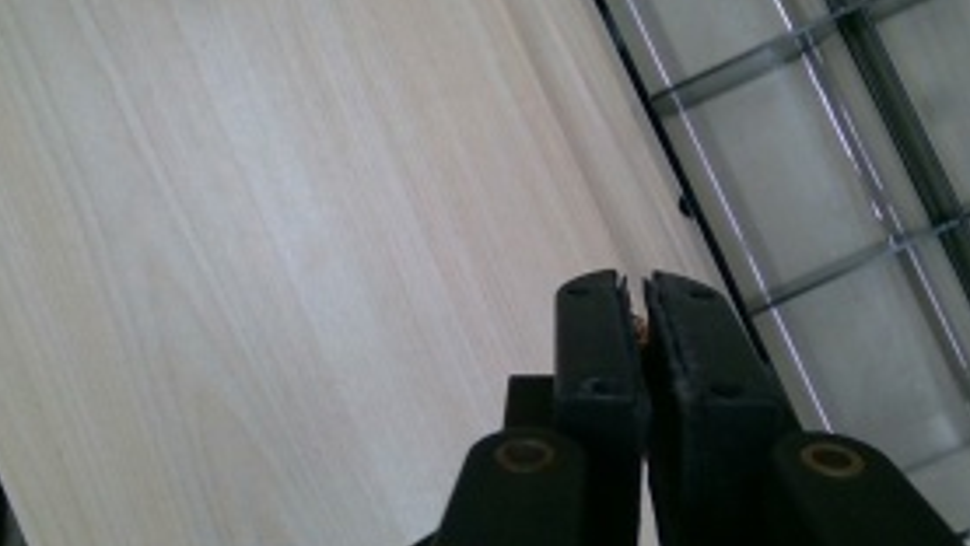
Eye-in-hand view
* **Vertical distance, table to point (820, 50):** 0.00 metres
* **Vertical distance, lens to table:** 0.22 metres
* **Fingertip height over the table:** 0.10 metres
